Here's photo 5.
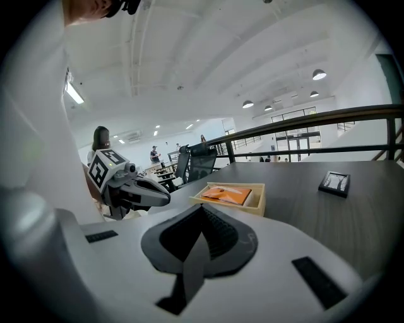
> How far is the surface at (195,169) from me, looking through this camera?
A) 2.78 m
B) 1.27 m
B) 1.27 m
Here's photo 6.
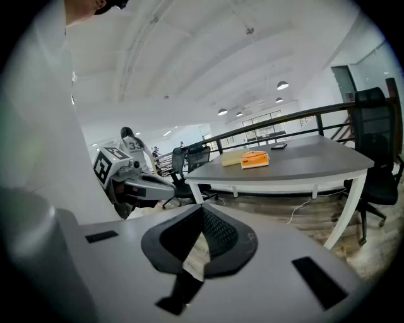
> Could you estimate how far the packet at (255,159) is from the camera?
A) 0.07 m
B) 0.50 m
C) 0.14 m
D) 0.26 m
B) 0.50 m
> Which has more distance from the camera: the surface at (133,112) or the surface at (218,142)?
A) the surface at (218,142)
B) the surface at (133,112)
B) the surface at (133,112)
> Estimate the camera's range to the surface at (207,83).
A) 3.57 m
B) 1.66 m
A) 3.57 m
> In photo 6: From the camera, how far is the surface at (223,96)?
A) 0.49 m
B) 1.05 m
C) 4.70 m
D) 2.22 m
C) 4.70 m
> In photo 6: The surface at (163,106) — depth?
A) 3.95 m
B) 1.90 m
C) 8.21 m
A) 3.95 m
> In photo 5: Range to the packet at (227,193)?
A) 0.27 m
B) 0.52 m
A) 0.27 m
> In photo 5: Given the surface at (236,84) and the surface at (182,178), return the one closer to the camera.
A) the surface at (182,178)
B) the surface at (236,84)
A) the surface at (182,178)
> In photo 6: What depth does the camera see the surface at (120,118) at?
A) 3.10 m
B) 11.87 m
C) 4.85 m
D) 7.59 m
A) 3.10 m
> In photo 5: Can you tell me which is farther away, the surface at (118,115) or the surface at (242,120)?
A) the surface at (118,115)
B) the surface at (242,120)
B) the surface at (242,120)
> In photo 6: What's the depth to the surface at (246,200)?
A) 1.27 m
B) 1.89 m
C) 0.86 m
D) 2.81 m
A) 1.27 m
